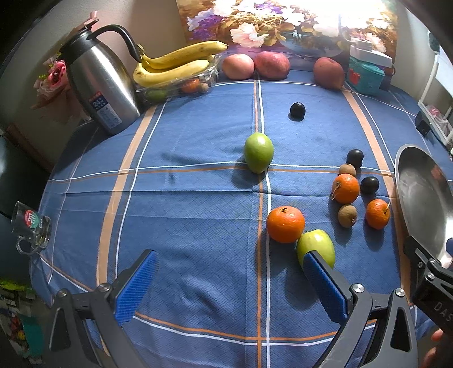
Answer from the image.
1. If a spotlight sweeping sideways lit the steel kettle first and then the green fruit located at 258,147, which way was it moving, right or left?
(A) right
(B) left
A
2. Suppose the picture is shown in a mirror. Does the steel kettle then appear on the right?
(A) no
(B) yes
B
